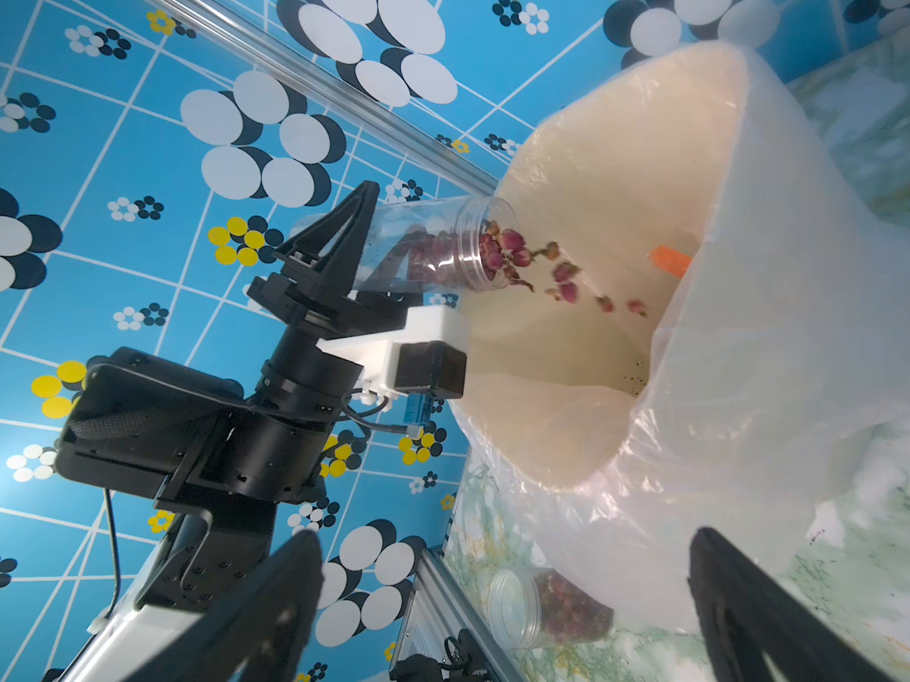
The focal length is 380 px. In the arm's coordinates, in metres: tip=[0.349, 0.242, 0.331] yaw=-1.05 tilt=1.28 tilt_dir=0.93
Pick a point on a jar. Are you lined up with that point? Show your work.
Jar: at (544, 612)
Going straight down, the gripper lands at: (881, 593)
Gap right in the image ≈ -0.239 m
Gap up in the image ≈ -0.009 m
Image right, in the arm's axes = (cos(yaw), sin(yaw)) = (cos(-1.05), sin(-1.05)) = (0.498, -0.867)
Image up, in the arm's axes = (-sin(yaw), cos(yaw)) = (0.867, 0.498)
Move = gap right × image right + gap up × image up = -0.239 × (0.498, -0.867) + (-0.009) × (0.867, 0.498) = (-0.127, 0.203) m
Target = tip + move = (0.349, 0.242) + (-0.127, 0.203) = (0.222, 0.445) m
Length of the move = √((-0.127)² + 0.203²) = 0.239 m
Lined up (within 0.02 m)? 0.239 ≥ 0.02, so no
